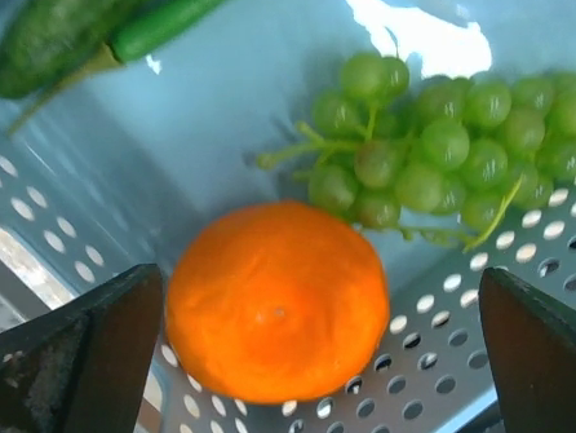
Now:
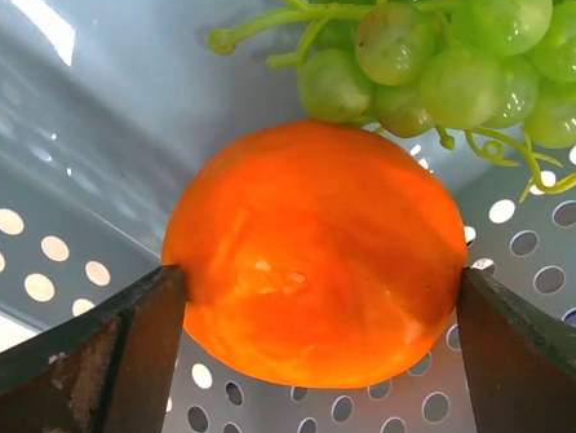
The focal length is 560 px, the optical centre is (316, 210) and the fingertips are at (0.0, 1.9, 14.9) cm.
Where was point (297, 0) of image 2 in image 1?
[317, 137]
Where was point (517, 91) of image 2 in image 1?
[453, 191]
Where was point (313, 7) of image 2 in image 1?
[326, 141]
